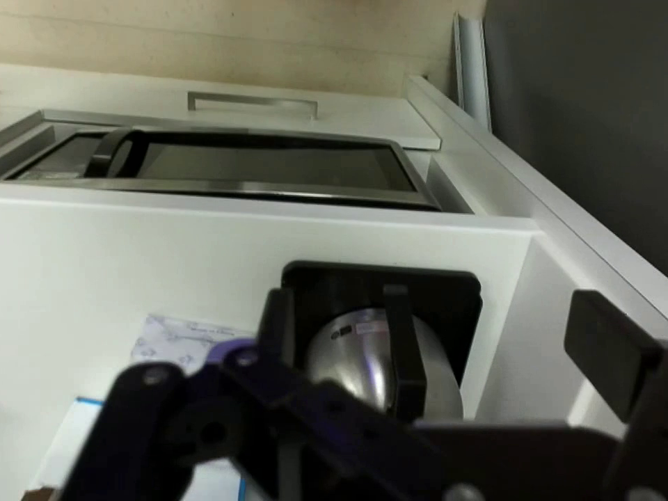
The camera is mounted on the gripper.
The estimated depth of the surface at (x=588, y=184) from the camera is 0.78 m.
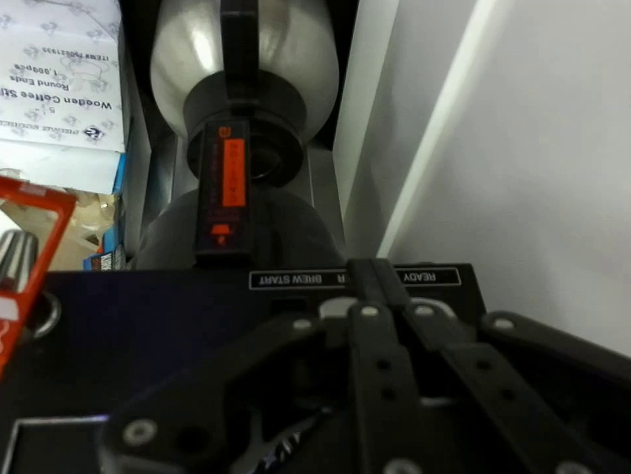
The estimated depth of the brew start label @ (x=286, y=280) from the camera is 0.20 m.
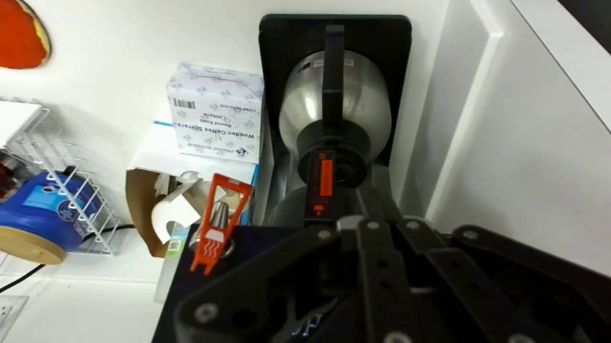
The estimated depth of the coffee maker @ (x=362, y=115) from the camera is 0.48 m.
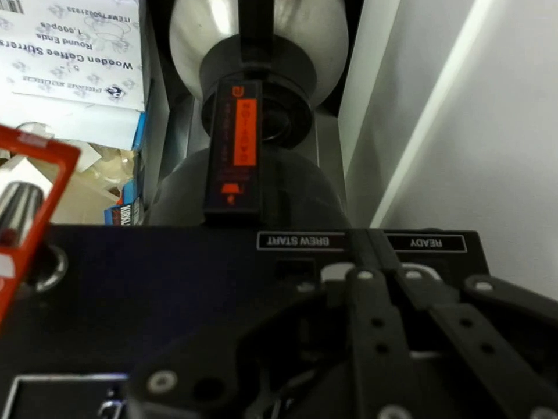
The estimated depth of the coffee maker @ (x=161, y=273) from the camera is 0.17 m.
